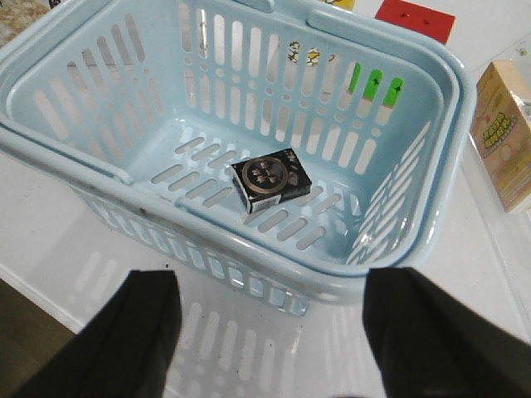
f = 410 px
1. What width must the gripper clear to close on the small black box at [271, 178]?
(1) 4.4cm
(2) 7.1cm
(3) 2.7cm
2
